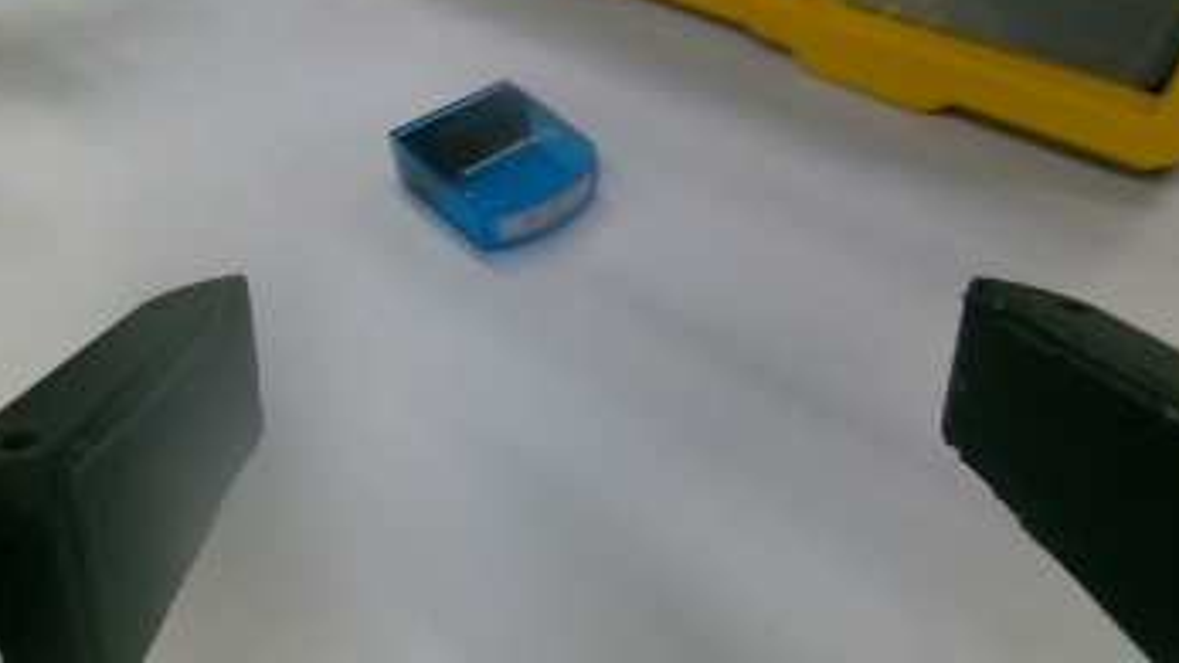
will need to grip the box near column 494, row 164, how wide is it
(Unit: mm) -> Around 55mm
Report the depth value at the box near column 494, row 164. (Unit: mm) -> Around 238mm
